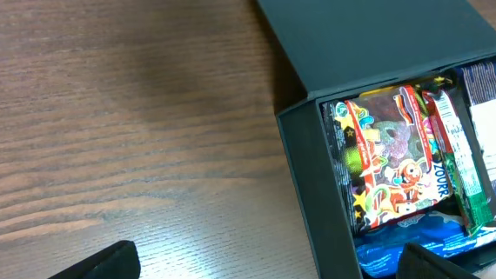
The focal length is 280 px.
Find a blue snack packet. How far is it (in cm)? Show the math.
Location: (432, 229)
Opposite edges: (432, 210), (446, 257)
Size in the image = √((446 - 432)² + (257 - 210)²) = 49 px
Real size ≈ 4.1 cm
Depth = focal length · real size / size in the image = 280 · 4.1 / 49 = 23.4 cm
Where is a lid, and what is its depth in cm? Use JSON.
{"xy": [357, 42], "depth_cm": 22.8}
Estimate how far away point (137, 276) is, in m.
0.097
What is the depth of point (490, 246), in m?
0.259
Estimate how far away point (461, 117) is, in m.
0.240
